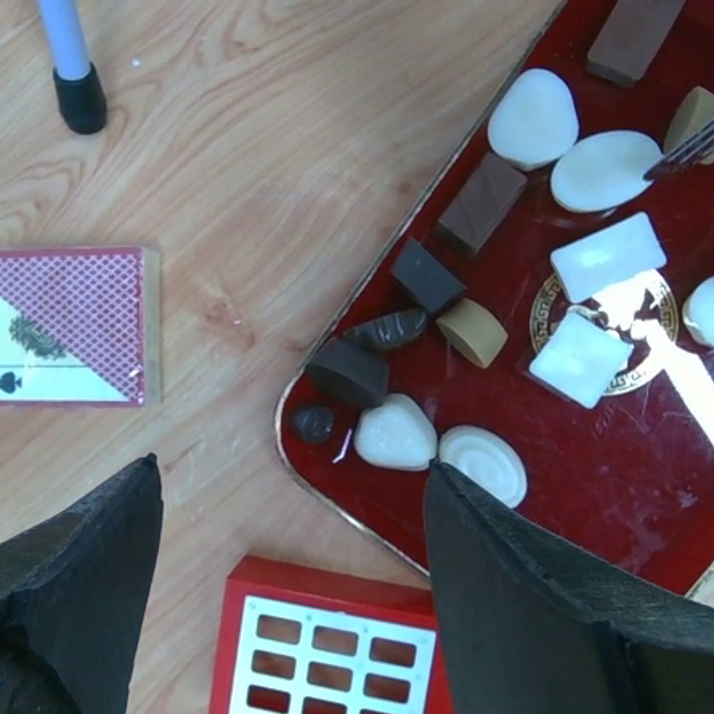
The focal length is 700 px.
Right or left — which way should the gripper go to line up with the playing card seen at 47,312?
left
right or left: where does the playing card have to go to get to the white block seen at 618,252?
right
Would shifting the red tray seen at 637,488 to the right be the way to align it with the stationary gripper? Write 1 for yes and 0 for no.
0
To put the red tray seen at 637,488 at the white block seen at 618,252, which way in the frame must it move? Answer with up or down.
up
